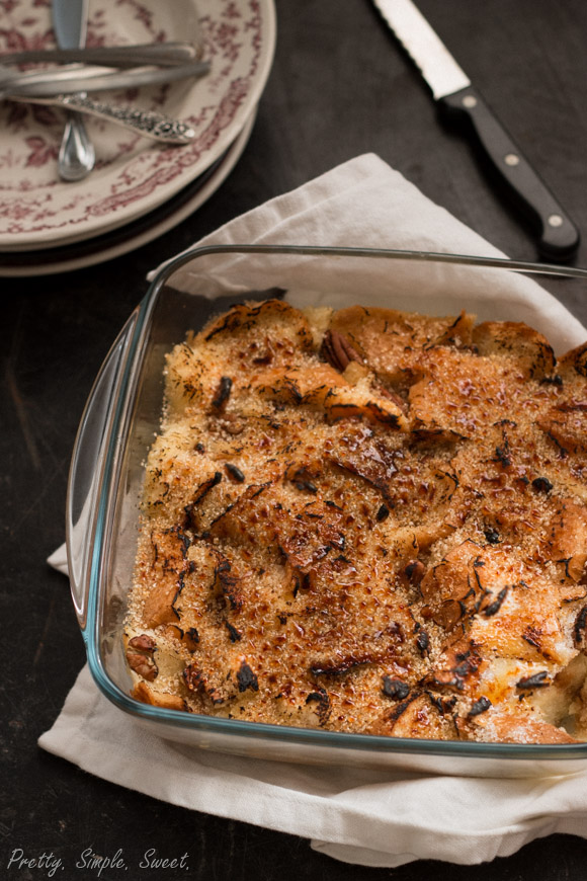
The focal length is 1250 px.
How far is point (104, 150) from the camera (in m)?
0.65
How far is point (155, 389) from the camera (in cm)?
58.4
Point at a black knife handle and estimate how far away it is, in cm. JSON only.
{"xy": [517, 174], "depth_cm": 66.0}
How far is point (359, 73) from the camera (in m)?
0.71
